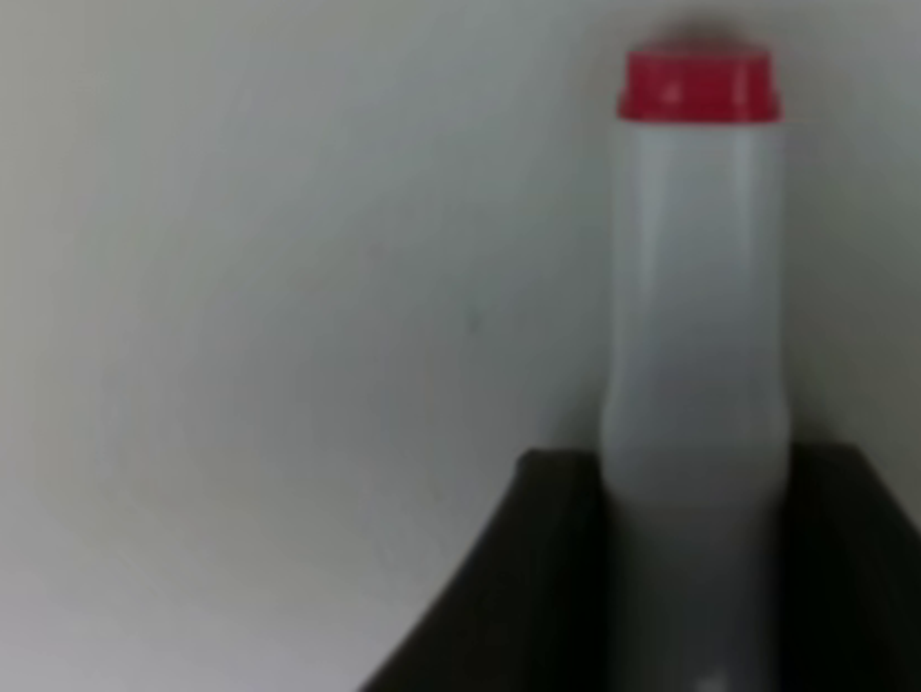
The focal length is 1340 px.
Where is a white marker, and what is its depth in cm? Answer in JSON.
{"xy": [695, 412], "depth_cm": 10.4}
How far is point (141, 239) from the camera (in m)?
0.13
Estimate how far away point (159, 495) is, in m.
0.13
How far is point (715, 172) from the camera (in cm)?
10.4
